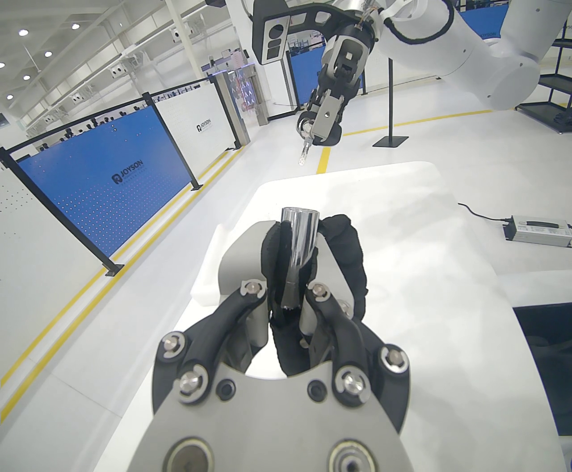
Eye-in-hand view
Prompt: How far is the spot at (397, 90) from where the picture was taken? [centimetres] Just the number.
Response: 387.9

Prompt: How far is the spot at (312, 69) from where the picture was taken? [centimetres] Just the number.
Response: 431.5

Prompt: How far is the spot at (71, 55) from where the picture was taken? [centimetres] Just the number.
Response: 392.3

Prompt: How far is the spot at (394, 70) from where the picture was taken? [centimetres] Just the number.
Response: 400.7

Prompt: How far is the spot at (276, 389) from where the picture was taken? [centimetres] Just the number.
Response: 6.0

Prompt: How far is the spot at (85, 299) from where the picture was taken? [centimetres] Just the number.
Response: 174.3

